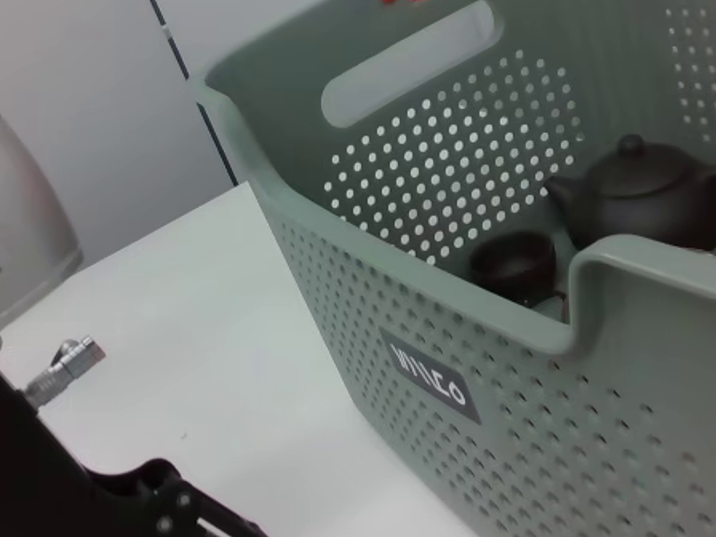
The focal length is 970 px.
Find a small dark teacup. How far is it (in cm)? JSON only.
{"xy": [512, 264], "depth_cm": 52.7}
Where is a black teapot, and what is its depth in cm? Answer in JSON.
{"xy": [632, 195], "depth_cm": 49.3}
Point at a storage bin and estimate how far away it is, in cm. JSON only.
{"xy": [480, 365], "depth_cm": 29.2}
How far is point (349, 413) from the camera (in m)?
0.50
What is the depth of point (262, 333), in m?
0.60
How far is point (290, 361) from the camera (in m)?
0.56
